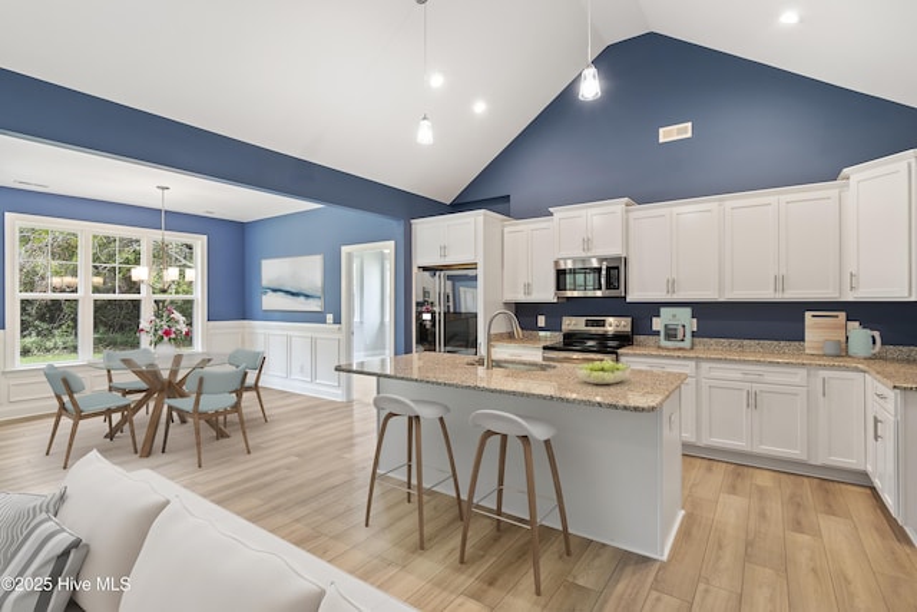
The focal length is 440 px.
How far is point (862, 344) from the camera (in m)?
3.479
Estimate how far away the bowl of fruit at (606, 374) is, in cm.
242.4
